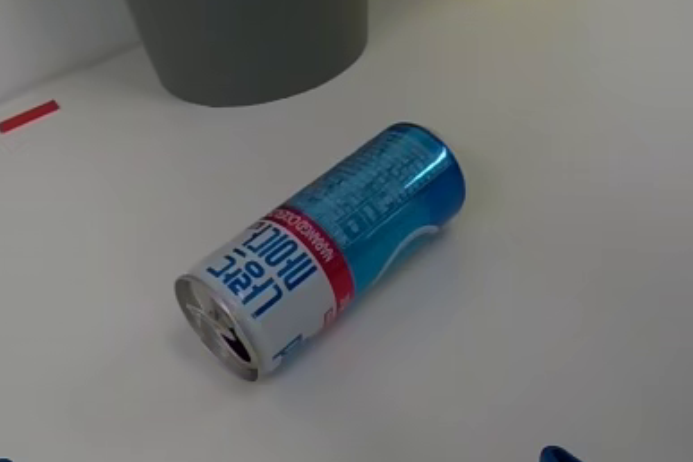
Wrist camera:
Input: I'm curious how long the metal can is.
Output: Roughly 137 mm
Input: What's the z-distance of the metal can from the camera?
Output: Roughly 264 mm
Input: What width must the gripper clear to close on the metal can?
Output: Roughly 50 mm
